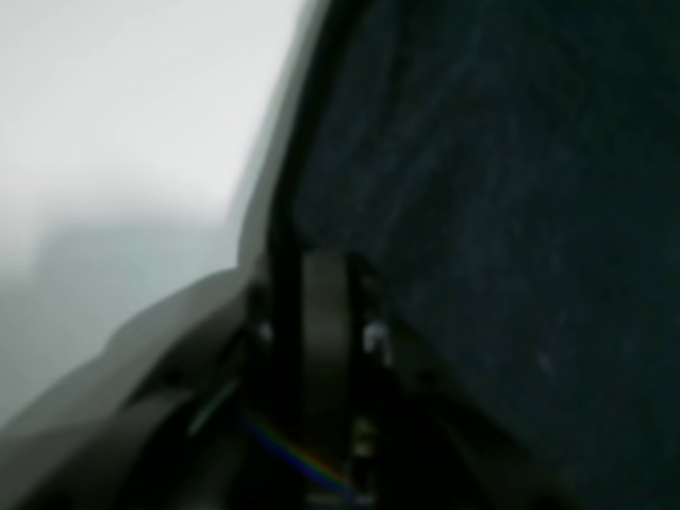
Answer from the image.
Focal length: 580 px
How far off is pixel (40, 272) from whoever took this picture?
Its depth is about 4.1 in.
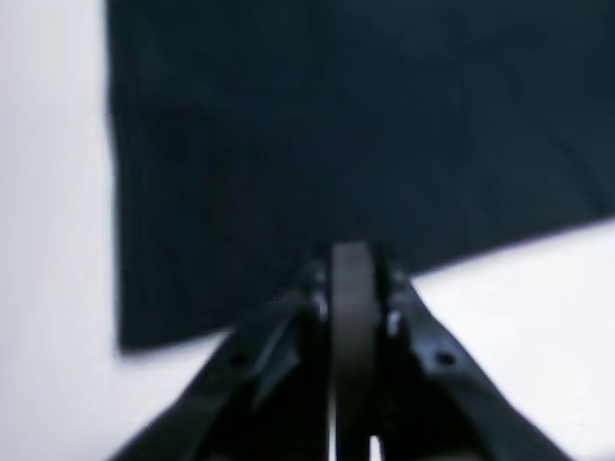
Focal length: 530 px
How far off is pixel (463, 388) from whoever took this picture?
Its depth is about 2.9 in.
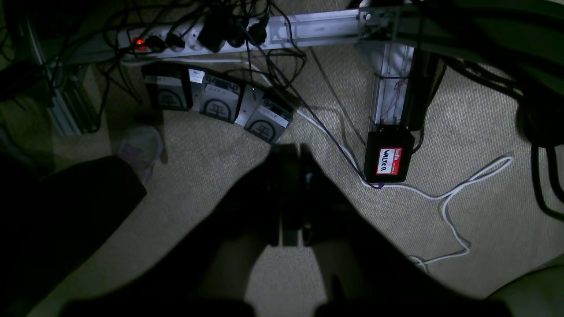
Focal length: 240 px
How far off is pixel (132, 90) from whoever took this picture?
Its depth is about 23.5 in.
